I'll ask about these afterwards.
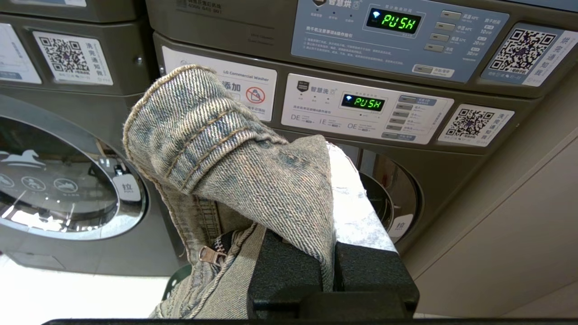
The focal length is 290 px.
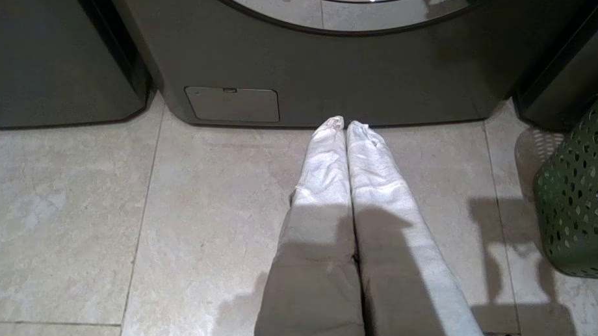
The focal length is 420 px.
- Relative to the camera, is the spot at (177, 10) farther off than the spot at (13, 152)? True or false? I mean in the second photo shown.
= false
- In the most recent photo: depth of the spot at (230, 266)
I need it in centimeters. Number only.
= 78.5
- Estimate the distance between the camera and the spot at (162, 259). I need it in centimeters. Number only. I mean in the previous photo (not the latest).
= 106.7
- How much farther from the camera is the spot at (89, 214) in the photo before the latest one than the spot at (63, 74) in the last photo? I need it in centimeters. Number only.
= 13.3
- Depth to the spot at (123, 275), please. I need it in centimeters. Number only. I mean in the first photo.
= 116.2
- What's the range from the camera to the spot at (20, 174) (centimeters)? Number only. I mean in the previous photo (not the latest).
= 74.0
